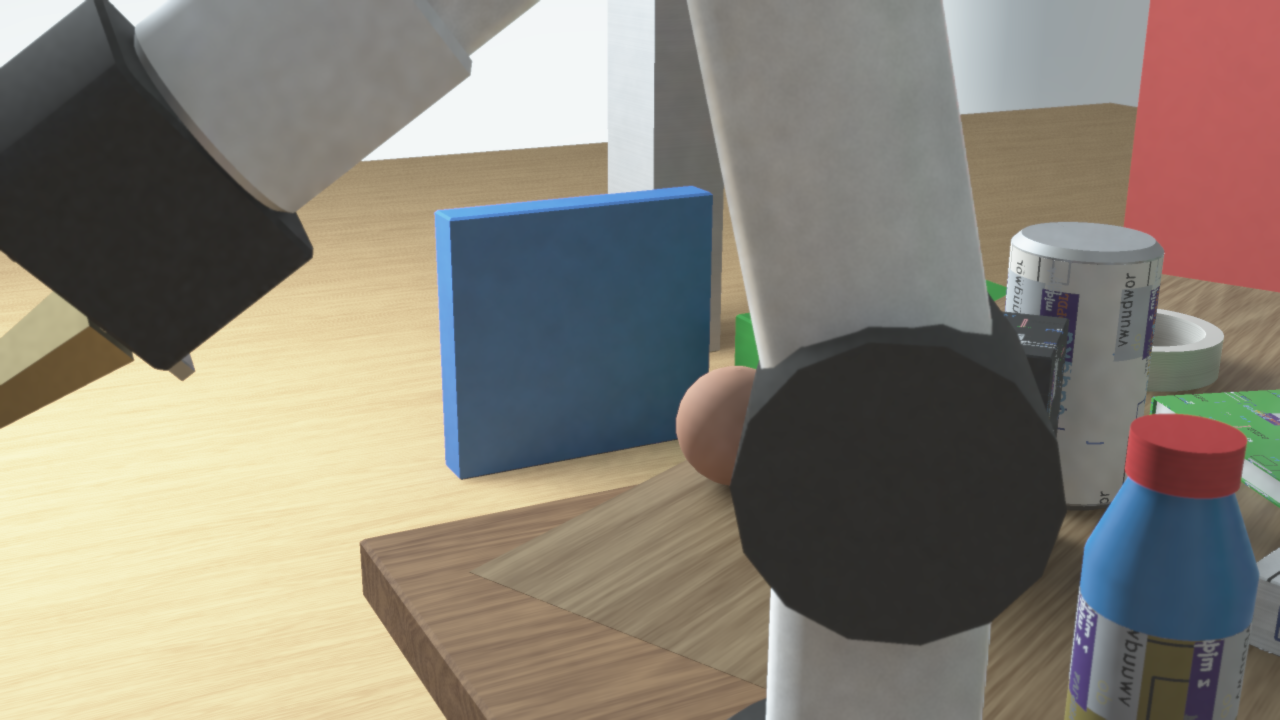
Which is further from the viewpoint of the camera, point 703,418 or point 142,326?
point 703,418

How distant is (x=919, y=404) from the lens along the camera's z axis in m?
0.305

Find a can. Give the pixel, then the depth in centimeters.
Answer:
[1099,340], 60.2 centimeters

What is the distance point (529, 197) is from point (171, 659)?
9.323 feet

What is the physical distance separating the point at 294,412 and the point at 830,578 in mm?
2307

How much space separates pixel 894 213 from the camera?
1.003 feet

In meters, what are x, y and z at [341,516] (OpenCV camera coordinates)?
(-0.455, 0.238, 2.098)

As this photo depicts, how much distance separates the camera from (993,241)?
12.602 feet

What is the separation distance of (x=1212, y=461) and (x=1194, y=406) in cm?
38.9

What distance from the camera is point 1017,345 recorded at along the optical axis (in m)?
0.357

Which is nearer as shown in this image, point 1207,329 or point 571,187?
point 1207,329

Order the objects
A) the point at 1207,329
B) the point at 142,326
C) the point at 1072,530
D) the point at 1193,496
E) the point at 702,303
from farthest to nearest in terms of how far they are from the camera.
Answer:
the point at 702,303, the point at 1207,329, the point at 1072,530, the point at 142,326, the point at 1193,496

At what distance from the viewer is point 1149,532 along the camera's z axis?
37.3 centimetres

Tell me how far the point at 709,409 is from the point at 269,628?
4.239 feet

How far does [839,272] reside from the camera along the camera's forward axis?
1.019ft

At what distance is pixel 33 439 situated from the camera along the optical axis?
7.850 feet

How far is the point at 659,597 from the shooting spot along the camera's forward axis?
0.551m

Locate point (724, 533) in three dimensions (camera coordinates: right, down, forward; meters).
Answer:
(0.037, 0.076, 0.607)
